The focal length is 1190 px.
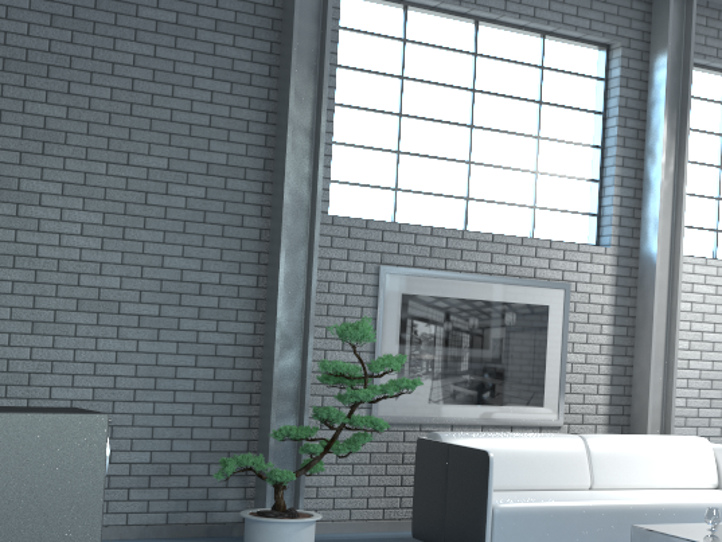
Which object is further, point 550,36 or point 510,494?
point 550,36

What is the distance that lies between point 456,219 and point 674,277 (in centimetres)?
165

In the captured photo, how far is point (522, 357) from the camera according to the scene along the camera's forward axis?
813 centimetres

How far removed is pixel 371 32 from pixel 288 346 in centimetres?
221

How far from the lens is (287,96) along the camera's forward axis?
721 centimetres

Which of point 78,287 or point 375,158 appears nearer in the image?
point 78,287

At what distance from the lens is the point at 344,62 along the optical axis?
7.88m

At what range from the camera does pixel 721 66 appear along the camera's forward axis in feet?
29.8

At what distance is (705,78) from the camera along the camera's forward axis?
9.15 m

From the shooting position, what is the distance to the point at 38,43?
22.6 ft

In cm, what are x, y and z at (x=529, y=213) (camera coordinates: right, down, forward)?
(119, -41, 844)

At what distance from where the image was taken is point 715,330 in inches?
350

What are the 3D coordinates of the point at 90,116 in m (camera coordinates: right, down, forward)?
(-1.53, -0.87, 6.99)

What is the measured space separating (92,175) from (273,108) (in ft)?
3.91

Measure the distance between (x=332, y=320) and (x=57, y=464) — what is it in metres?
5.46

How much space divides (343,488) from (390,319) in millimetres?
1126

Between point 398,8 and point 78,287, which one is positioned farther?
point 398,8

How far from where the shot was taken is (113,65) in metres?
7.06

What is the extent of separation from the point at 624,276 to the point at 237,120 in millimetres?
3049

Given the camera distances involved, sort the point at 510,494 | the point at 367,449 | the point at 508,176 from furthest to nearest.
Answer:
the point at 508,176 > the point at 367,449 > the point at 510,494

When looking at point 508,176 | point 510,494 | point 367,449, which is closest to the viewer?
point 510,494

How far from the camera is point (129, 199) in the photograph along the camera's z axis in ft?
23.2

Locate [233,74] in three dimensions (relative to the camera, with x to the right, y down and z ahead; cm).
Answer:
(-76, -118, 735)
